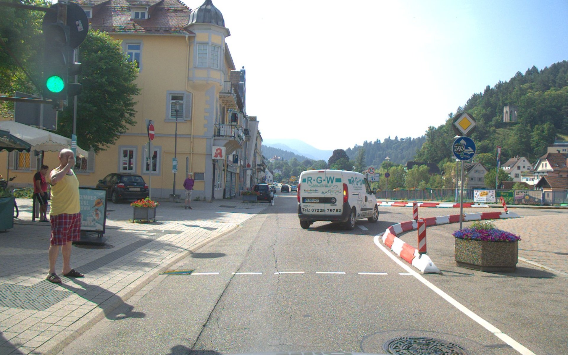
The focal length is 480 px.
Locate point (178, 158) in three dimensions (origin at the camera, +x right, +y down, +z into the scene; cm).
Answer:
(-723, -103, 3147)

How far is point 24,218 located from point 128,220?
321 centimetres

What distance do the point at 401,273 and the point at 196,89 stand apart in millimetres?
25105

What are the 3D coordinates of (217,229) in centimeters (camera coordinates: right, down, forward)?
(-219, 162, 1474)

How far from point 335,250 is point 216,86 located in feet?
75.0

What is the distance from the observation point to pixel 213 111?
103 feet

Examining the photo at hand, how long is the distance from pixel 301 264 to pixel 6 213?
24.0 feet

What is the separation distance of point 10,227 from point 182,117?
2094cm

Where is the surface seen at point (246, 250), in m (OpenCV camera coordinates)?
(-0.93, 1.60, 10.53)

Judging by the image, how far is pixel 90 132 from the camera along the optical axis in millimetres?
26049

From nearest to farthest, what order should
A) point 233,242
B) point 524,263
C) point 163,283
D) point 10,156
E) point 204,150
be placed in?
point 163,283, point 524,263, point 233,242, point 10,156, point 204,150

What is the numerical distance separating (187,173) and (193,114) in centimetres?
703

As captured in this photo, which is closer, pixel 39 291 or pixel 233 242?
pixel 39 291

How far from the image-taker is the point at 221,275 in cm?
769

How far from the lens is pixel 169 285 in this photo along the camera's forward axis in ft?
23.2

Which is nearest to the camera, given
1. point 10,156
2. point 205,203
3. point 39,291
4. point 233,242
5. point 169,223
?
point 39,291

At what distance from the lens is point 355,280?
7335 mm

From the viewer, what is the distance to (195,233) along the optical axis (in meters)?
13.3

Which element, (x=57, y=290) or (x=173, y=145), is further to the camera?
(x=173, y=145)

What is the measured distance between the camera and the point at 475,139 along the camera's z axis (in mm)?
12151

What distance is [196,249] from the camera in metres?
10.7

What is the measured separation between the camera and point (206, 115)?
31439 millimetres
